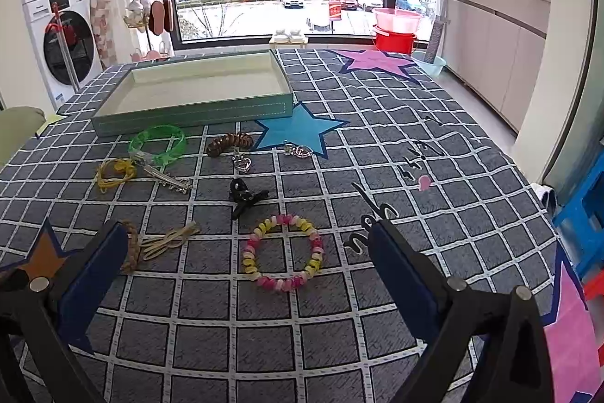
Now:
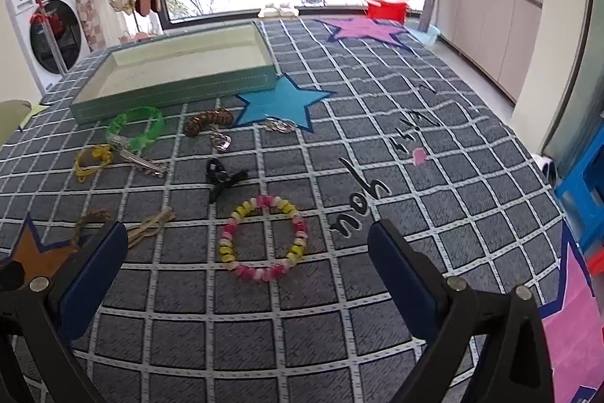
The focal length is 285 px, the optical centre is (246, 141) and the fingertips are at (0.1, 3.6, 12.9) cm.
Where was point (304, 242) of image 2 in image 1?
[321, 256]
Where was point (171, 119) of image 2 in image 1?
[192, 139]
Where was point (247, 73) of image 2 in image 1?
[266, 100]
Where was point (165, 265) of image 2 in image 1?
[189, 274]
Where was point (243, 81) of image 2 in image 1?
[263, 108]
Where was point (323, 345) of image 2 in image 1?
[337, 349]
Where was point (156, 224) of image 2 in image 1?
[180, 237]
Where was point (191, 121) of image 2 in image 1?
[215, 143]
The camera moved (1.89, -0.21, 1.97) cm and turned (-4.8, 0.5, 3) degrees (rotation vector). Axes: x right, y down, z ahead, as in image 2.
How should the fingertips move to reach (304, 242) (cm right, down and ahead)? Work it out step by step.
In image 1: (321, 256)
Lens distortion: too large to triangulate
Estimated depth: about 18.7 cm
Right of the camera: about 4.1 cm
Down from the camera: about 7.0 cm
Offset = (right, down, depth) - fingertips = (4.1, 7.0, 18.7) - (0.1, 3.6, 12.9) = (4.0, 3.4, 5.8) cm
If I closed now, would that point be between the fingertips? no
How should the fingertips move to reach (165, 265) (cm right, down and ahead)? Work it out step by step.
In image 1: (189, 274)
Lens distortion: too large to triangulate
Estimated depth: about 19.0 cm
Right of the camera: about -6.0 cm
Down from the camera: about 9.1 cm
Offset = (right, down, depth) - fingertips = (-6.0, 9.1, 19.0) - (0.1, 3.6, 12.9) = (-6.1, 5.5, 6.1) cm
If I closed now, would that point be between the fingertips? no
